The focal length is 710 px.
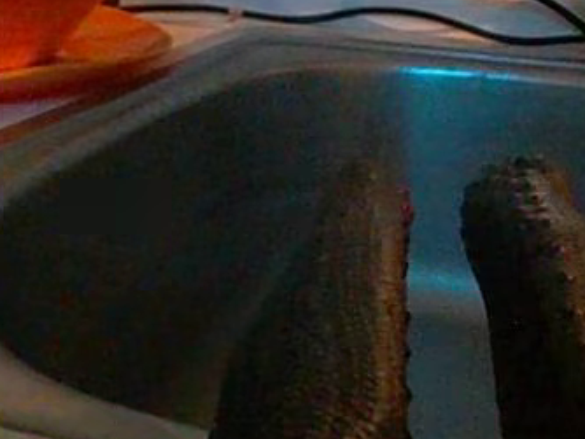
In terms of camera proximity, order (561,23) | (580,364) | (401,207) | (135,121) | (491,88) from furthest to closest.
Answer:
1. (561,23)
2. (491,88)
3. (135,121)
4. (401,207)
5. (580,364)

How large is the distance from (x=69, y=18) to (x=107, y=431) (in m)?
0.284

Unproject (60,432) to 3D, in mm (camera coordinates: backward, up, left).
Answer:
(-138, -38, 41)

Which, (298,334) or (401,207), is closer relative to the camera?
(298,334)

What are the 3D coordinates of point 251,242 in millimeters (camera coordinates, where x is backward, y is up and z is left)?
(-420, -12, 23)

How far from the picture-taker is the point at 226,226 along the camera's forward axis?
0.405m

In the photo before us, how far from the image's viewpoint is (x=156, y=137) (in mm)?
343

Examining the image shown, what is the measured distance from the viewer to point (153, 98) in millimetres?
359

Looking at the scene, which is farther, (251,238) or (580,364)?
(251,238)

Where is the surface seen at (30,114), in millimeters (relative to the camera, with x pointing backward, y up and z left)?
(-324, 47, 114)

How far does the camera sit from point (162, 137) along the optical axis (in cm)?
34.8

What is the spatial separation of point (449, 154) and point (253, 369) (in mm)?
351

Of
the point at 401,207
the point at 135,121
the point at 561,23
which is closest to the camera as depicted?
the point at 401,207

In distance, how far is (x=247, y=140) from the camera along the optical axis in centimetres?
39.9

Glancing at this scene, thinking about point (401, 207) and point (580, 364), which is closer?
point (580, 364)

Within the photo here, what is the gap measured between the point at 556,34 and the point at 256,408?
45.9 centimetres

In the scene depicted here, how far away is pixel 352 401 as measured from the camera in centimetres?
6.3

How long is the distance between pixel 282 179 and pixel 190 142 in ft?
0.222

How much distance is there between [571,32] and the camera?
45.6cm

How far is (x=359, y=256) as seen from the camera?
0.076 meters

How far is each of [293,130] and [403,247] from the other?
0.328 meters

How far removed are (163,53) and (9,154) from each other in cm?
16.3

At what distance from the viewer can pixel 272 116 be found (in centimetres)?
40.4
